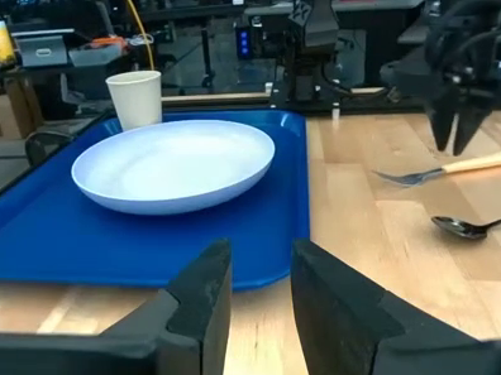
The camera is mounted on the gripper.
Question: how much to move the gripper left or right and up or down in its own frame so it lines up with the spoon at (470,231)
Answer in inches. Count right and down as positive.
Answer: 8.4, 4.3

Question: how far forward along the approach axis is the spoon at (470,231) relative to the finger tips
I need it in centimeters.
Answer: 23.5

